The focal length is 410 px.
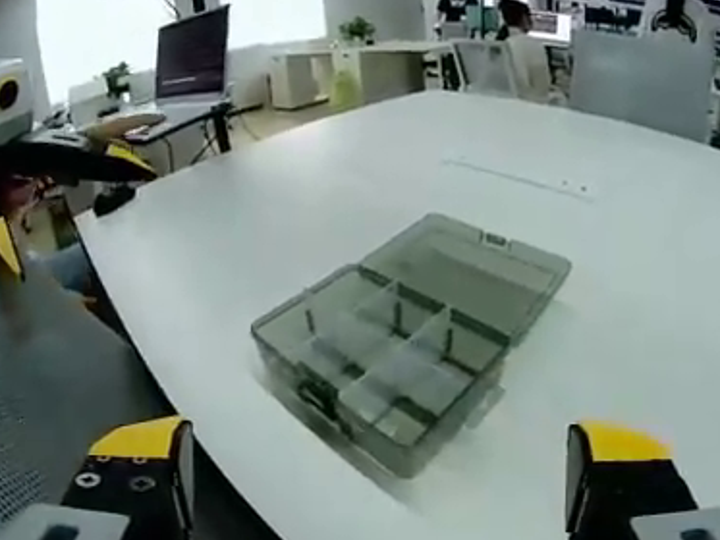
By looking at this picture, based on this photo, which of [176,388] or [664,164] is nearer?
[176,388]

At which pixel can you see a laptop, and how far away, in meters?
(190, 56), 0.893 meters

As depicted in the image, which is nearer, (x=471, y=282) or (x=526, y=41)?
(x=471, y=282)

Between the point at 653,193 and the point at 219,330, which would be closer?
the point at 219,330

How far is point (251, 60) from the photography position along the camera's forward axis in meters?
4.47

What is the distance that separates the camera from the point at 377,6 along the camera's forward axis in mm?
5198

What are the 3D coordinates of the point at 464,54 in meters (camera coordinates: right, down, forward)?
(0.646, -1.326, 2.213)

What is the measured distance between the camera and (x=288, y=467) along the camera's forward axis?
253mm

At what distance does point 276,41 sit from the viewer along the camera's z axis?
4.55 metres

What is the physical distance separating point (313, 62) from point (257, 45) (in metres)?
0.77

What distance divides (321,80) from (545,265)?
4885 millimetres

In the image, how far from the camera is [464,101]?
116.1cm

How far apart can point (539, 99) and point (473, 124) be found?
1.53m

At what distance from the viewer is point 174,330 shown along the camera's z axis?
382mm

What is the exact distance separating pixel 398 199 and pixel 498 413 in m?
0.38

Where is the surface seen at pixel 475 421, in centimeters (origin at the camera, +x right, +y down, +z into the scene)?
(8.2, 10.9, 27.0)

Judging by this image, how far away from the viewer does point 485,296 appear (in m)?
0.33

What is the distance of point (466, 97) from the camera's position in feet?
4.00
